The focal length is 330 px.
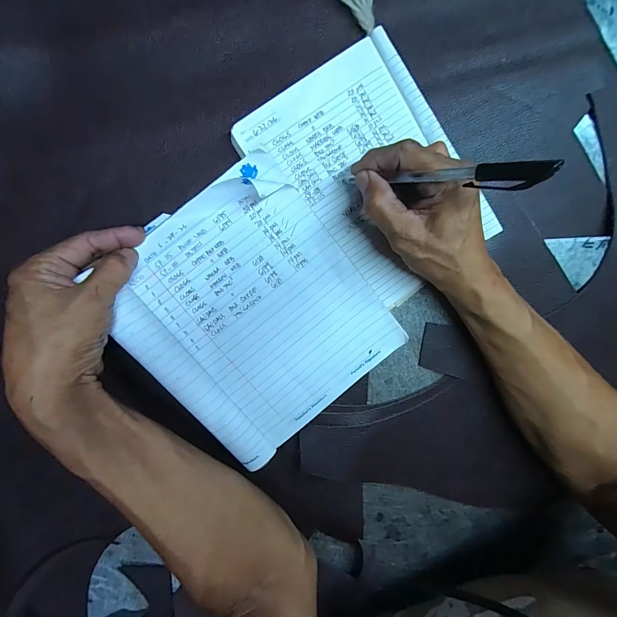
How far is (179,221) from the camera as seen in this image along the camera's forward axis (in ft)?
0.85

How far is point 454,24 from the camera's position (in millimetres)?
286

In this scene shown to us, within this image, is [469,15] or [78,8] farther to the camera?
[469,15]

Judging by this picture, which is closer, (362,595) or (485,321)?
(485,321)

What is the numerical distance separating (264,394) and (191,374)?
2.51 inches

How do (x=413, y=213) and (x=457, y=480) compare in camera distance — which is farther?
(x=457, y=480)

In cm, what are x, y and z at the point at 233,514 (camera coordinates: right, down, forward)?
(-5.9, 16.2, 25.6)

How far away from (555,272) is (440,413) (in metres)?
0.17

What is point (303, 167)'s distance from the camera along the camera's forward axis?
0.27 meters

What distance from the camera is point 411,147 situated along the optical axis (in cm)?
22.0

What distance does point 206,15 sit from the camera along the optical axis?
256mm

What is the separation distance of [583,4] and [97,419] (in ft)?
1.71

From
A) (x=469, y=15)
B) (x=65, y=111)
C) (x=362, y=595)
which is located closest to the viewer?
(x=65, y=111)

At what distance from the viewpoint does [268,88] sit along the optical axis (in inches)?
10.62

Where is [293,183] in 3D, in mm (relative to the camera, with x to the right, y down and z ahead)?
(-12, -105, 274)

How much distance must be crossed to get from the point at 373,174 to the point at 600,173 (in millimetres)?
241

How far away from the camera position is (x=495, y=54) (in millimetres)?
288

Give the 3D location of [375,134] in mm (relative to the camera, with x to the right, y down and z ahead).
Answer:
(58, -148, 278)

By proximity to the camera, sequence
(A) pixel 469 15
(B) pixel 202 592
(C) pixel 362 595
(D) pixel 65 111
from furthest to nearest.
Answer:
(C) pixel 362 595, (A) pixel 469 15, (D) pixel 65 111, (B) pixel 202 592

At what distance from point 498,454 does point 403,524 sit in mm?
120

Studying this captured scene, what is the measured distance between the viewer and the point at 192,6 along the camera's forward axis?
254 mm

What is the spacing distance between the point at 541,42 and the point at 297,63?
220 millimetres

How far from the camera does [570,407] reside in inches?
10.22
